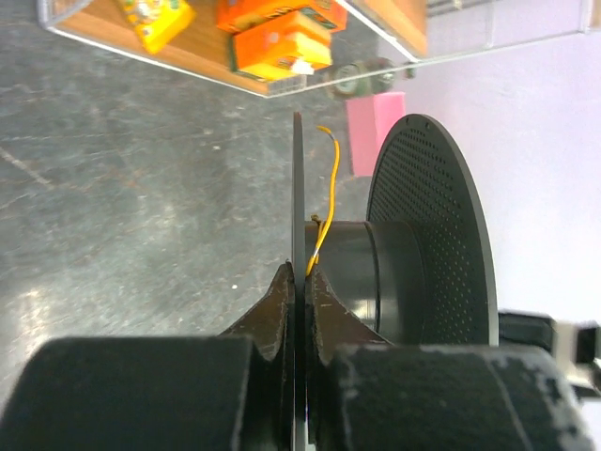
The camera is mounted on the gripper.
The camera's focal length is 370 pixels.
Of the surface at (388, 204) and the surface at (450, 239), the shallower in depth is the surface at (450, 239).
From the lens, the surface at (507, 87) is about 0.776 m away.
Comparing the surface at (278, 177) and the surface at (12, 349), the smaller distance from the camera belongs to the surface at (12, 349).
